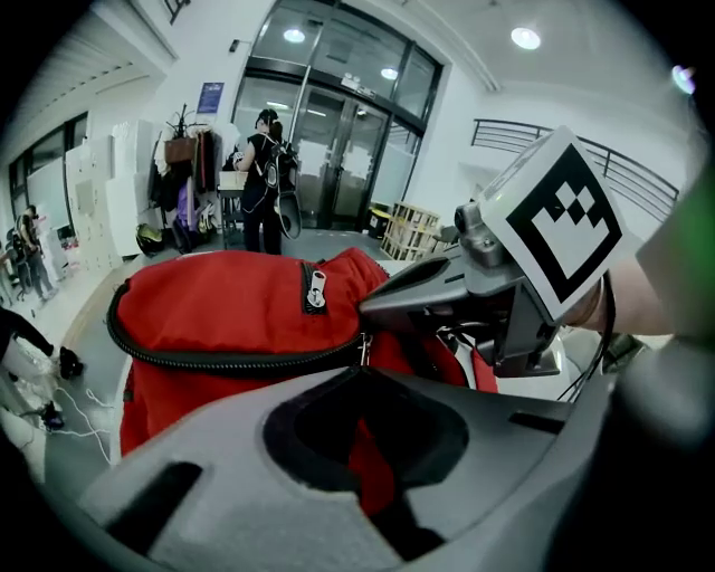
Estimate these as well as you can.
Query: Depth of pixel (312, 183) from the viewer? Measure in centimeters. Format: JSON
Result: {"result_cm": 254.2}
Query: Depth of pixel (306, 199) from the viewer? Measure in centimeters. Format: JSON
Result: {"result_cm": 266.0}
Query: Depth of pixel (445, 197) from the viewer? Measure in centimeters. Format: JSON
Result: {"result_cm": 359.6}
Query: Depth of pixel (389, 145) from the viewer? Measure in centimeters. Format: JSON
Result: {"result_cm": 270.5}
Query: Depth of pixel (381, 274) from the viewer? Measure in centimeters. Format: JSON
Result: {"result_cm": 23.4}
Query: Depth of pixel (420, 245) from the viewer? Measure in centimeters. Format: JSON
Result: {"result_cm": 251.4}
